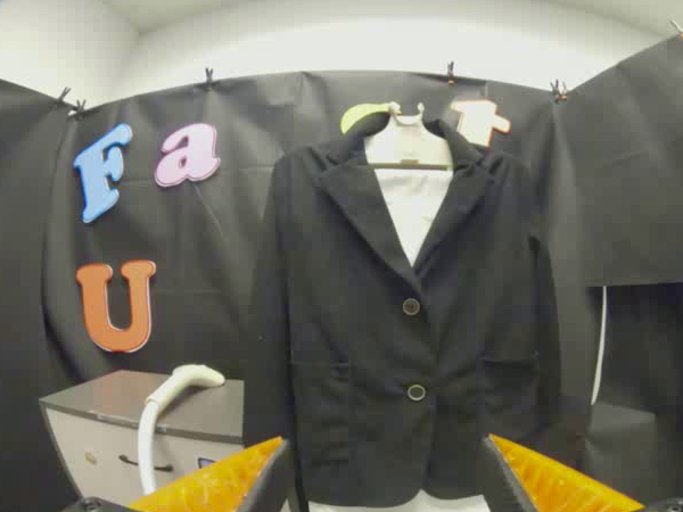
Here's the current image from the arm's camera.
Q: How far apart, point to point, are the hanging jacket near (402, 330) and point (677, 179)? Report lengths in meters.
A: 0.759 meters
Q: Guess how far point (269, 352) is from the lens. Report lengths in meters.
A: 0.458 meters
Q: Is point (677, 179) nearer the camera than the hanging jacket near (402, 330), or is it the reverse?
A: The hanging jacket near (402, 330)
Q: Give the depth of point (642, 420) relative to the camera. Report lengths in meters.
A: 0.620 meters
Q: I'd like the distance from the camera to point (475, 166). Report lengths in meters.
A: 0.511 meters
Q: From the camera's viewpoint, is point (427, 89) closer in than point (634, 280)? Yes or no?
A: No
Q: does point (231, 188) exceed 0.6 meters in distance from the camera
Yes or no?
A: Yes
